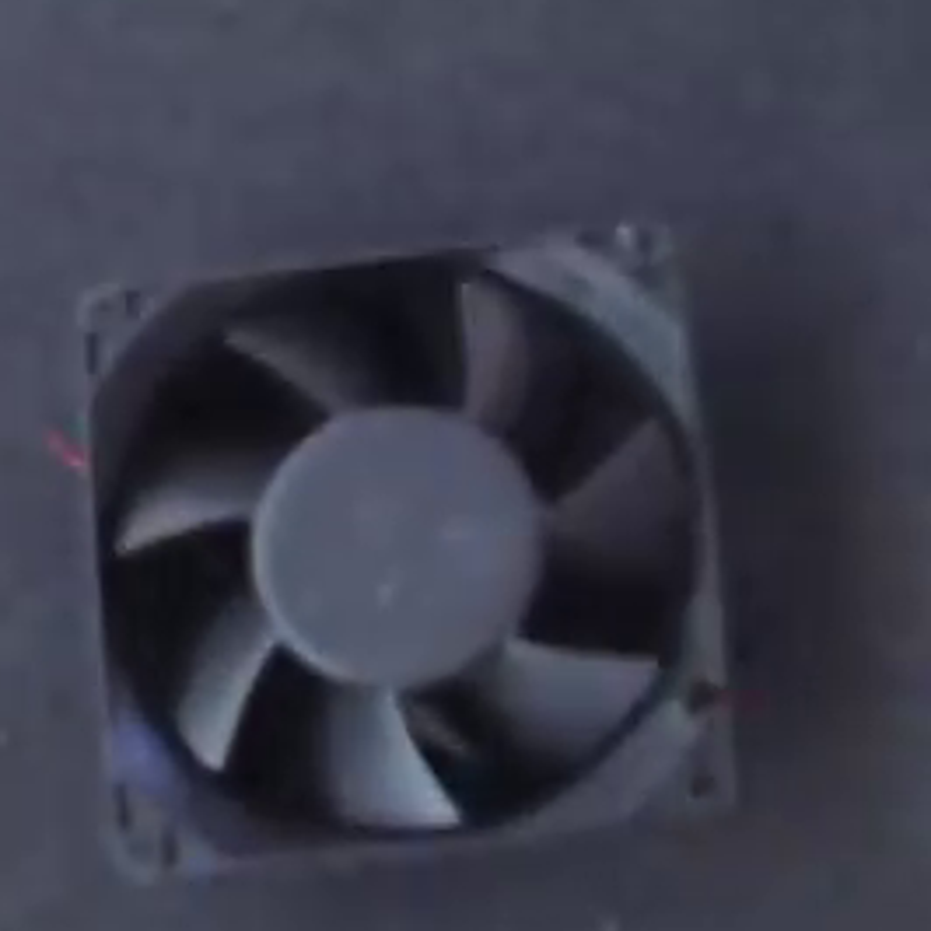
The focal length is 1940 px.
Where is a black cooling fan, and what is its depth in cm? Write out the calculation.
Pixel: (407, 537)
Opposite edges: (101, 592), (709, 517)
Size in pixels = √((709 - 101)² + (592 - 517)²) = 613 px
True size ≈ 9.3 cm
Distance = focal length × true size / size in pixels = 1940 × 9.3 / 613 = 29.4 cm
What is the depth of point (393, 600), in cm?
29.0
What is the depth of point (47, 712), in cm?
31.8
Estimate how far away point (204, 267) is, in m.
0.328
